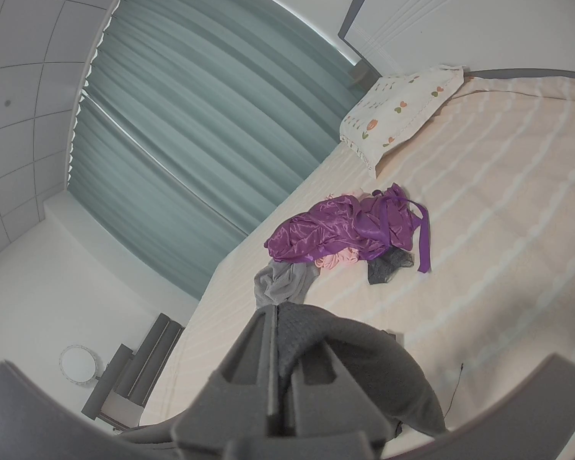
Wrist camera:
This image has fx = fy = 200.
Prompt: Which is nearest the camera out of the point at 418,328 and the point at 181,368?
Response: The nearer one is the point at 418,328.

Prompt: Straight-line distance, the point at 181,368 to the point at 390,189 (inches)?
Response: My estimate is 45 inches.

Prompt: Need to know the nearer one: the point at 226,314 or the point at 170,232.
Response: The point at 226,314 is closer.

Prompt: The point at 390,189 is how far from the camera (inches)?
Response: Close to 17 inches.

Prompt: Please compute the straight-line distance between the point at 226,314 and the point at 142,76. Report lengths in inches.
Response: Roughly 79 inches.

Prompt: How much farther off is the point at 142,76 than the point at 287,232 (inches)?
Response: Looks like 24 inches.

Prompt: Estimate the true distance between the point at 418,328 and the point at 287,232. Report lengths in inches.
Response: It comes to 15 inches.

